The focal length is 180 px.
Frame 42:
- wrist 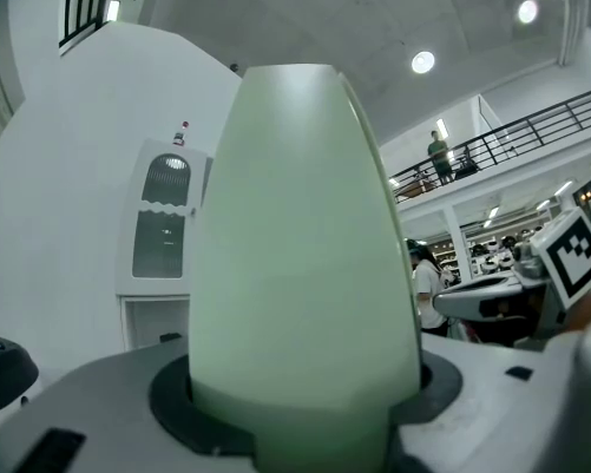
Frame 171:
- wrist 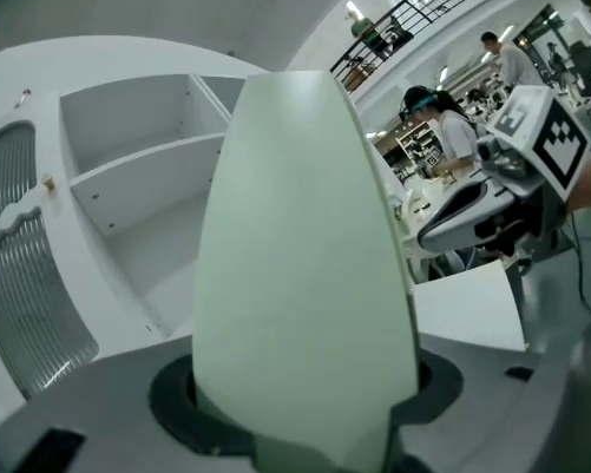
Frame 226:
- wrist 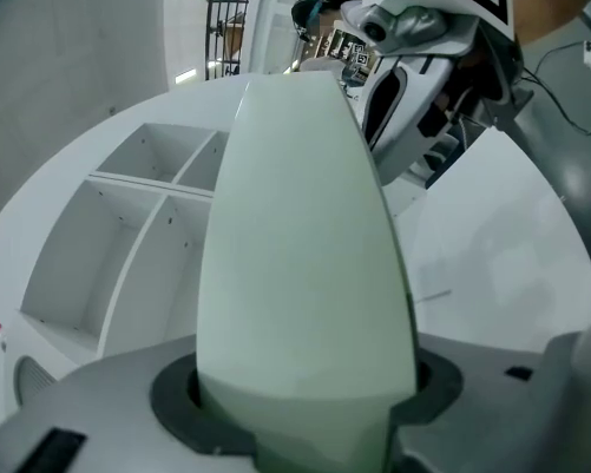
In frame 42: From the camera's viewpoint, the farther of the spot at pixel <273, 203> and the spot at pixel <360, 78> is the spot at pixel <360, 78>.
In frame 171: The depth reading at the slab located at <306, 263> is 0.07m.
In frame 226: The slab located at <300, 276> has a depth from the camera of 0.05m.
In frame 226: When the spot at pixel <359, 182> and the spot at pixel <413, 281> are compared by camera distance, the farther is the spot at pixel <413, 281>.
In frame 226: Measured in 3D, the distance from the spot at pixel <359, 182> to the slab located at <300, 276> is 0.04m.
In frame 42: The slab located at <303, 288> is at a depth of 0.05m.
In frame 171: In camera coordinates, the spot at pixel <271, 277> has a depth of 0.07m.
